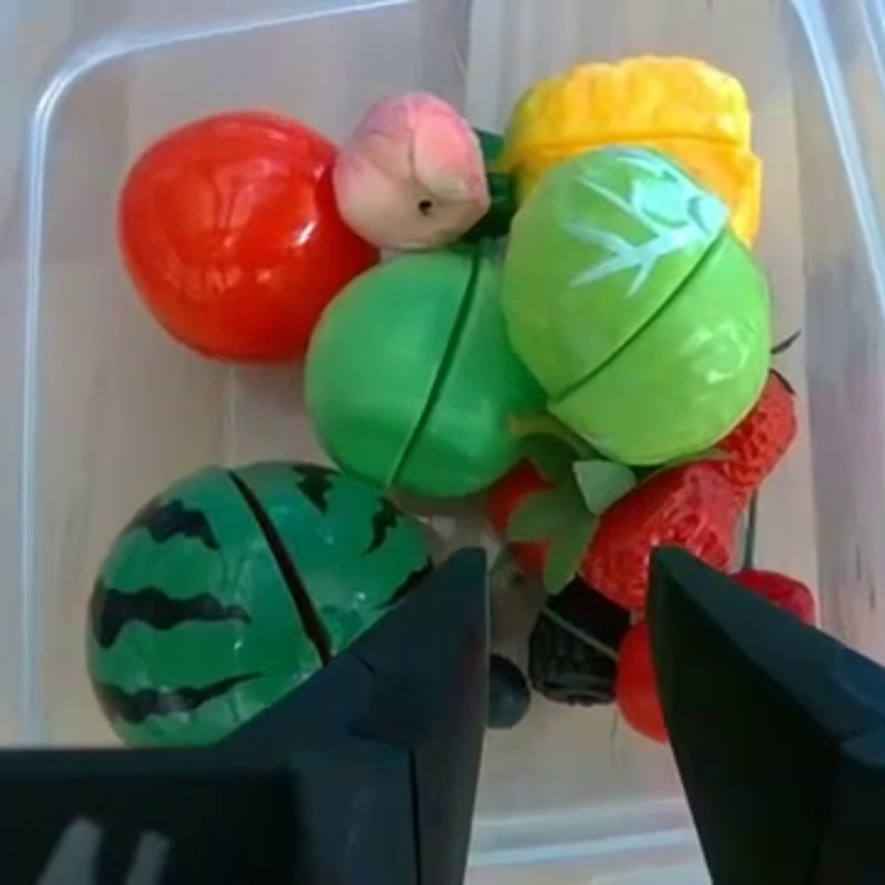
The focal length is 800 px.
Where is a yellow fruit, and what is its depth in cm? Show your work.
Location: (660, 102)
Edge pixels: (515, 112), (759, 159)
Size in pixels = √((759 − 515)² + (159 − 112)²) = 248 px
Real size ≈ 5.3 cm
Depth = focal length × real size ÷ size in pixels = 800 × 5.3 ÷ 248 = 17.1 cm
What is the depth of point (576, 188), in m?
0.141
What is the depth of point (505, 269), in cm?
14.7
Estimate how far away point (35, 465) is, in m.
0.202
